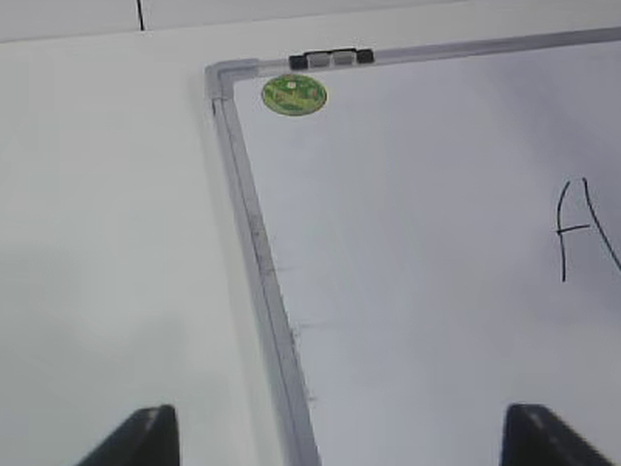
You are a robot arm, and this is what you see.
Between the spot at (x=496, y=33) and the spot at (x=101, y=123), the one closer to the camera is the spot at (x=101, y=123).
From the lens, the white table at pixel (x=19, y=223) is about 54.6 cm away.
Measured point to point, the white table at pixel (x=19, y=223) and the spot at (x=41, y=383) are 13.4 cm apart.
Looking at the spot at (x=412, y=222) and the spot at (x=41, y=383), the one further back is the spot at (x=412, y=222).
